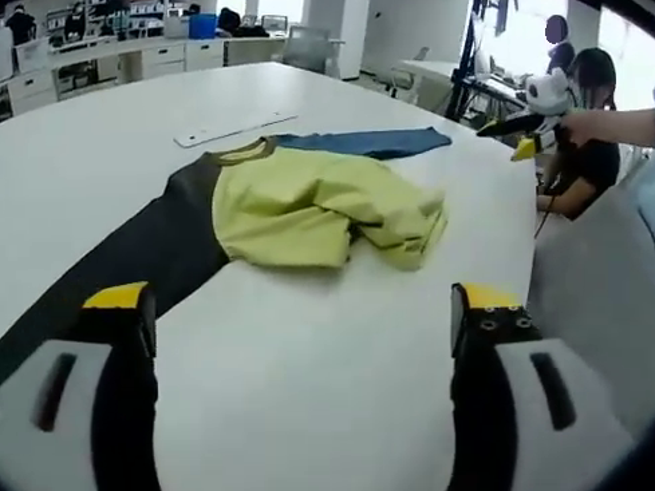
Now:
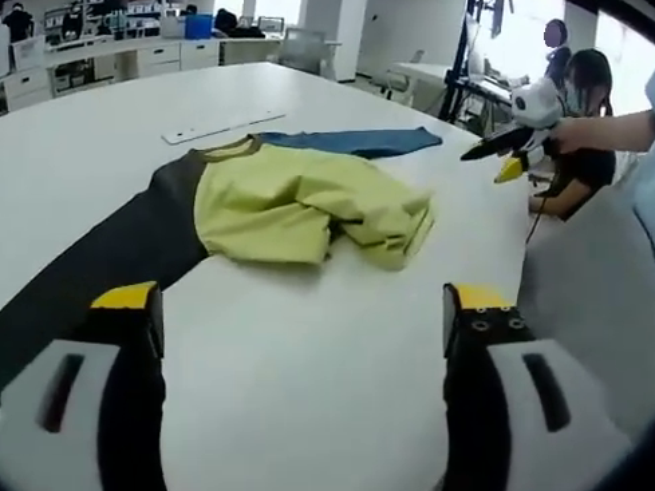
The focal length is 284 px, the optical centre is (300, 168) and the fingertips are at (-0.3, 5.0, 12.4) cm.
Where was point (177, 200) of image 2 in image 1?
[194, 204]
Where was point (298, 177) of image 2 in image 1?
[317, 180]
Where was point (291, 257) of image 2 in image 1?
[311, 260]
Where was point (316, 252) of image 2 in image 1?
[337, 255]
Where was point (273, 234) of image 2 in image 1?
[292, 237]
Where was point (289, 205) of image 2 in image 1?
[308, 208]
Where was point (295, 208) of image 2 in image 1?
[313, 211]
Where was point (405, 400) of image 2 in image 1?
[417, 399]
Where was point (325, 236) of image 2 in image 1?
[345, 239]
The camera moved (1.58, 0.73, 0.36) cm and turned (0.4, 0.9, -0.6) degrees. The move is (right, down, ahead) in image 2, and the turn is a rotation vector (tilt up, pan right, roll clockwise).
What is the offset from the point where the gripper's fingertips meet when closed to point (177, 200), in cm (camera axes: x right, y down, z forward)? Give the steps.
In image 1: (194, 204)
Lens distortion: too large to triangulate
Estimated depth ≈ 33.5 cm
Right of the camera ≈ -15.6 cm
Down from the camera ≈ 4.0 cm
From the fingertips = (right, down, depth) - fingertips = (-15.6, 4.0, 33.5) - (-0.3, 5.0, 12.4) = (-15.3, -1.0, 21.1) cm
Is that point where the fingertips would close? no
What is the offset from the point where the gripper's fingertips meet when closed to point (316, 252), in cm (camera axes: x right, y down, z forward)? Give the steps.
In image 1: (337, 255)
Lens distortion: small
Corrected for the turn = (337, 255) rotated by (-0.4, -0.9, 0.6) degrees = (332, 257)
Shift in x = 332 - 316 = 16 px
Pixels from centre = 332 - 300 = 32 px
Depth = (focal length * move right - pixels from centre * move ahead) / shift = (284 * 1.58 - 32 * 0.36) / 16 = (448.72 - 11.52) / 16 = 437.2 / 16 = 27.3 cm
Right of the camera ≈ 1.7 cm
Down from the camera ≈ 8.4 cm
From the fingertips = (right, down, depth) - fingertips = (1.7, 8.4, 27.3) - (-0.3, 5.0, 12.4) = (2.0, 3.4, 14.9) cm
Is that point where the fingertips would close? no
